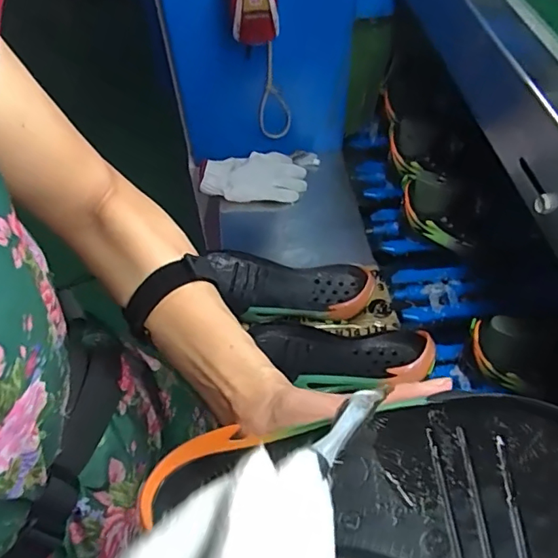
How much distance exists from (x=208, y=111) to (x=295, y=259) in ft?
1.044

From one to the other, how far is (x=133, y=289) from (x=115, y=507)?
0.504 ft

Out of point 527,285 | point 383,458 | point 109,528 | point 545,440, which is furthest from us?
point 527,285

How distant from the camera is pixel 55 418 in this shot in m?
0.281

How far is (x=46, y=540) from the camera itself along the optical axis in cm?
31.1

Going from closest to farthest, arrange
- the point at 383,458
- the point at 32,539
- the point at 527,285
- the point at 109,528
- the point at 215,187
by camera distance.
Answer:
the point at 383,458
the point at 32,539
the point at 109,528
the point at 527,285
the point at 215,187

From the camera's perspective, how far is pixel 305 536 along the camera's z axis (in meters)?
0.204

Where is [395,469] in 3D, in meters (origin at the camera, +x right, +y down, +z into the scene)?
(0.062, 0.101, 0.266)

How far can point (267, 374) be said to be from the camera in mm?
332

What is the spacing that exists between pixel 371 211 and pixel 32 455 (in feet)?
2.446

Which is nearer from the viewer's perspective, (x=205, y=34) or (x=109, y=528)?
(x=109, y=528)

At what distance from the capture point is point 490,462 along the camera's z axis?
0.250 meters

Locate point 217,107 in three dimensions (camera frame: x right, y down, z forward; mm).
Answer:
(-108, -304, 889)

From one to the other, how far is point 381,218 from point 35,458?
729 mm

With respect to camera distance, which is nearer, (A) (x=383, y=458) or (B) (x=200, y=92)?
(A) (x=383, y=458)

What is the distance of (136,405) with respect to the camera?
40.3 cm

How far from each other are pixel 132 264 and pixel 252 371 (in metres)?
0.122

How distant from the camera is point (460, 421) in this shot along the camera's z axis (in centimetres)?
26.6

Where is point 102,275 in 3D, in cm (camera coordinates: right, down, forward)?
(-13.6, -0.3, 38.7)

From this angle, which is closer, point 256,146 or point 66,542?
point 66,542

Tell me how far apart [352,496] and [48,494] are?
0.611 feet

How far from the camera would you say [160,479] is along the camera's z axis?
0.915 ft

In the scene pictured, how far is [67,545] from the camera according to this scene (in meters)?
0.323
